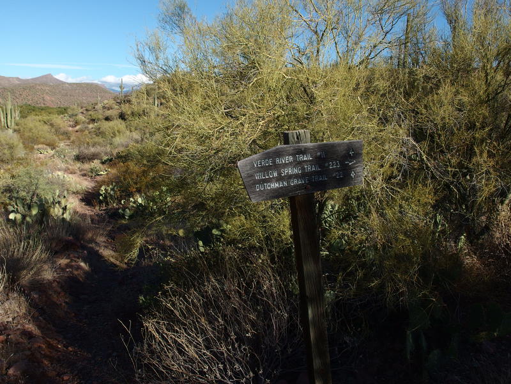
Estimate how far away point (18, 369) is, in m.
4.090
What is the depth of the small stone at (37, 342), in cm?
477.0
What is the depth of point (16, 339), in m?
4.699
